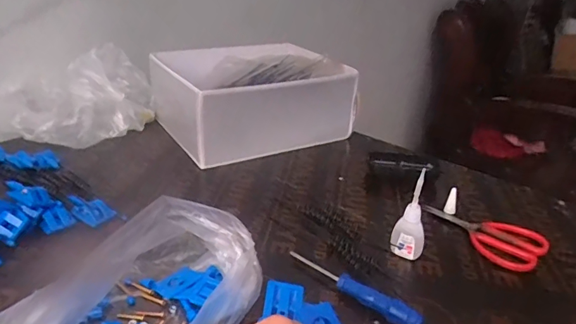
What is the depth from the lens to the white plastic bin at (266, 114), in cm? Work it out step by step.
Opposite edges: (156, 112), (356, 97)
Physical size parallel to the image plane ≈ 35.5 cm
Size in pixels = √((356 − 156)² + (112 − 97)²) = 201 px
Focal length ≈ 440 px
Distance from the camera = focal length × physical size / size in pixels = 440 × 35.5 / 201 = 77.7 cm
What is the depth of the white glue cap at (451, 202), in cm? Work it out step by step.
Opposite edges: (456, 187), (447, 213)
Physical size parallel to the image plane ≈ 3.6 cm
Size in pixels = √((456 − 447)² + (213 − 187)²) = 28 px
Distance from the camera = focal length × physical size / size in pixels = 440 × 3.6 / 28 = 56.6 cm
